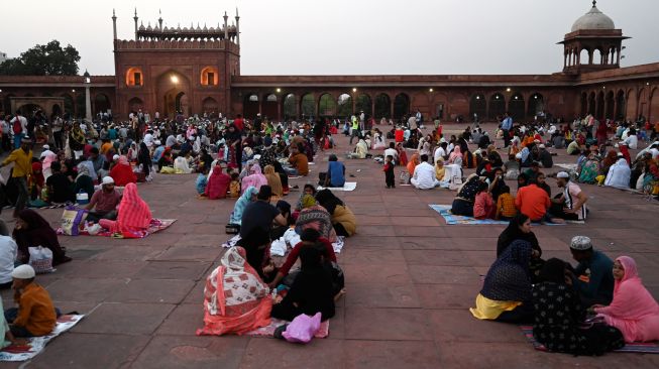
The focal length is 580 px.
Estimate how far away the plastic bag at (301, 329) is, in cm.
423.4
